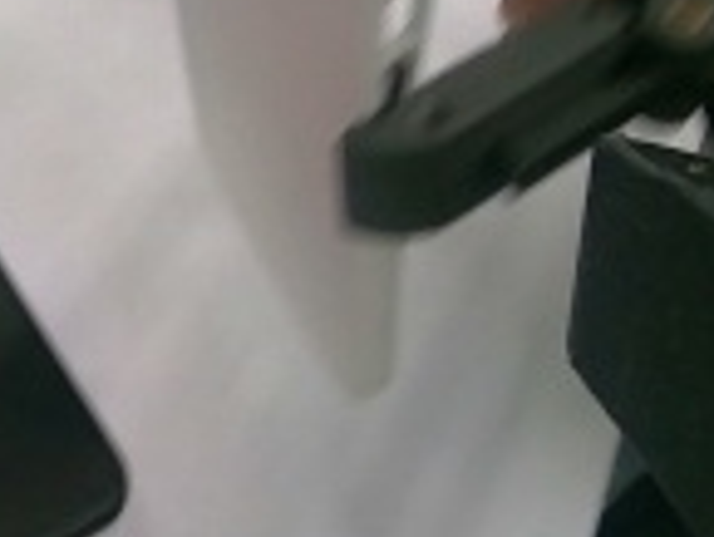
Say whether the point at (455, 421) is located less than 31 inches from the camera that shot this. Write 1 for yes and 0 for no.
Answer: 1
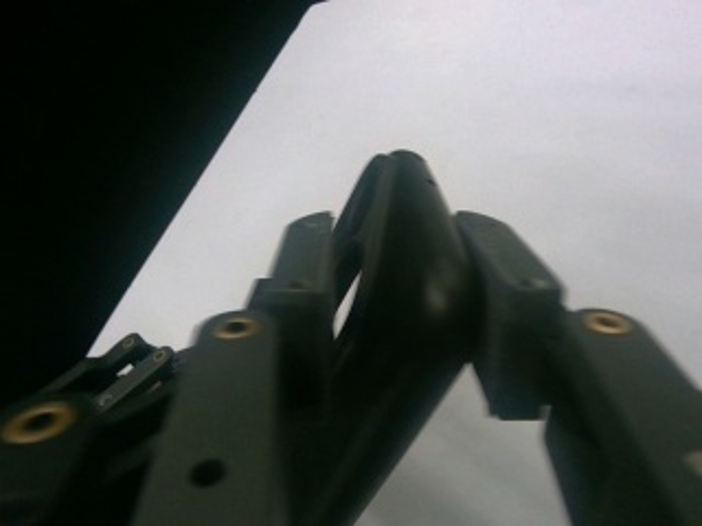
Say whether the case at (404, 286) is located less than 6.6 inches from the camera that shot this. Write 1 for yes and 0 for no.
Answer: 1
